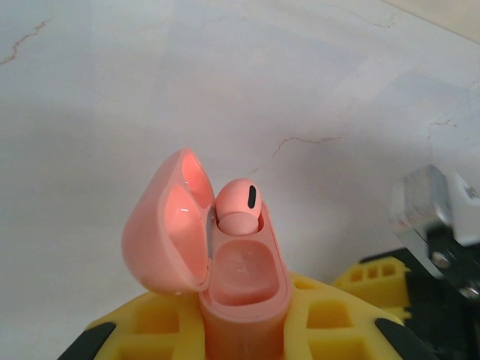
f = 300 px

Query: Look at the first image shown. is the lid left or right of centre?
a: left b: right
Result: a
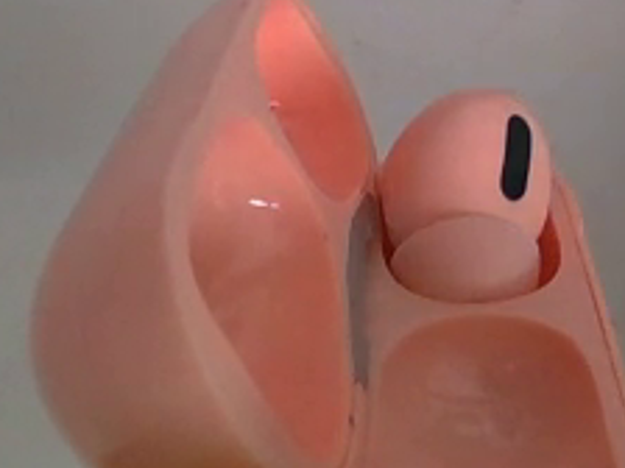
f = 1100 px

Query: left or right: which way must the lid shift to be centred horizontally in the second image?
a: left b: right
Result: b
